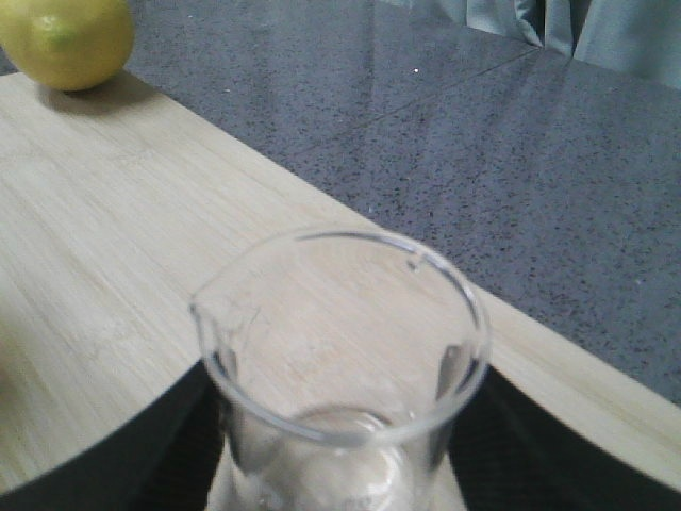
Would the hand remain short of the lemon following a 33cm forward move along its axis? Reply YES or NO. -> NO.
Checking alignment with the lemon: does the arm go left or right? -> Left.
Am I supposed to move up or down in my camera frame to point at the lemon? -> Up.
